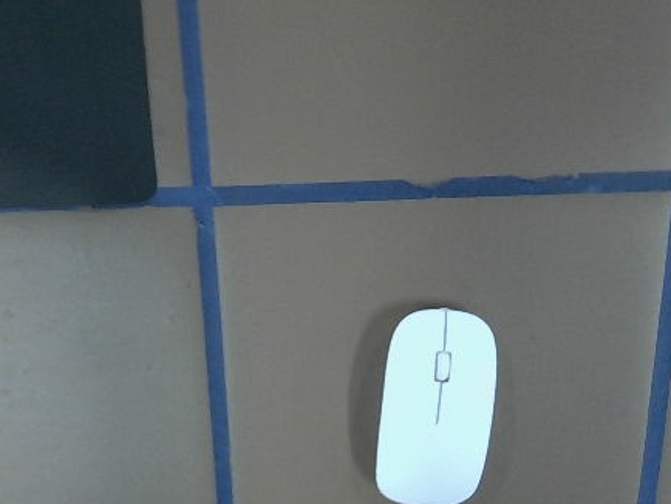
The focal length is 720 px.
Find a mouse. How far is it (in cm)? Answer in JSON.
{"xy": [439, 381], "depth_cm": 37.6}
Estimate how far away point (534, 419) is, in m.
0.396
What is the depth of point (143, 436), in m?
0.410
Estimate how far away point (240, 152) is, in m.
0.359
